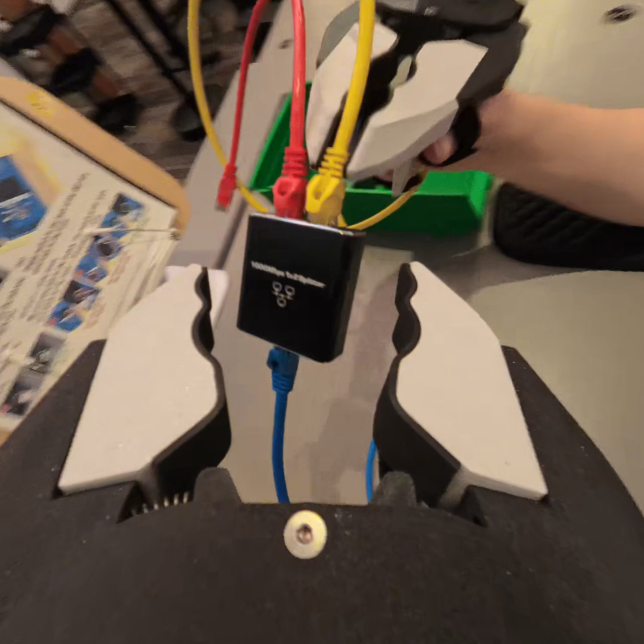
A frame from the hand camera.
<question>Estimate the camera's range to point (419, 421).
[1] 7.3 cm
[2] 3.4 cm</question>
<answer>[1] 7.3 cm</answer>
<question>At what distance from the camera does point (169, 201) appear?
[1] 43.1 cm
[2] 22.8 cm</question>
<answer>[1] 43.1 cm</answer>
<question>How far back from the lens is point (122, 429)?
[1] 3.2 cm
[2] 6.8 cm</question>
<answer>[2] 6.8 cm</answer>
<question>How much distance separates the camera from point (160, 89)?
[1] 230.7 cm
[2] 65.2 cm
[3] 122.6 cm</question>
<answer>[1] 230.7 cm</answer>
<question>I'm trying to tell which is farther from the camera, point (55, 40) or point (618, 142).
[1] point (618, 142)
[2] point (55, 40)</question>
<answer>[2] point (55, 40)</answer>
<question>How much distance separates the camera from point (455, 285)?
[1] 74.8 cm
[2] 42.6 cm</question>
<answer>[2] 42.6 cm</answer>
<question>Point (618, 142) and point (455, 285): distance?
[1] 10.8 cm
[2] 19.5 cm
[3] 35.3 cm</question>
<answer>[2] 19.5 cm</answer>
